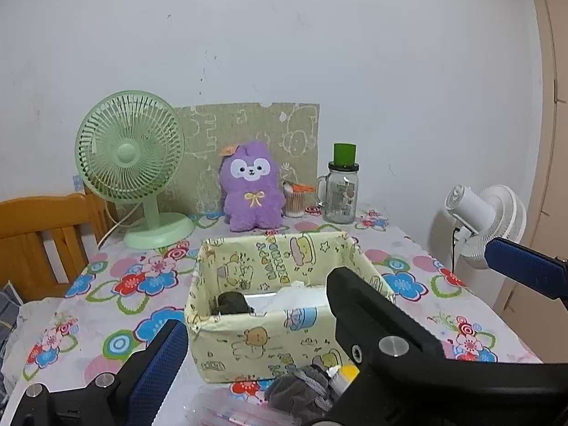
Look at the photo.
1. Which side of the photo is the green desk fan on, right or left?
left
2. Is it untrue that the purple plush is not left of the green lid?
yes
3. Once the photo is flipped top to bottom, which side of the frame holds the green desk fan, right or left?
left
4. If the robot clears objects from left to right in the image, which does it pick first, the green lid or the purple plush?
the purple plush
5. Does the purple plush fail to be farther from the camera than the green desk fan?
no
6. After exchanging the positions of the green desk fan and the purple plush, would the camera see the purple plush as the nearer of the two?
yes
